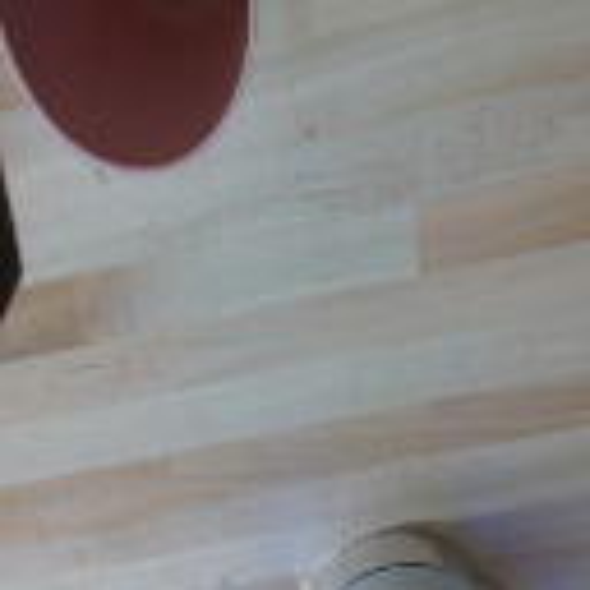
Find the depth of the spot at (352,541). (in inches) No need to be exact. 13
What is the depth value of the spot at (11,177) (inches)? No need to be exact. 10
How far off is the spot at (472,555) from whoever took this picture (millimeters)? 341
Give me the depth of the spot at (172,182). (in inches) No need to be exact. 10
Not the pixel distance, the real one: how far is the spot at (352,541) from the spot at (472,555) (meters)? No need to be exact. 0.07
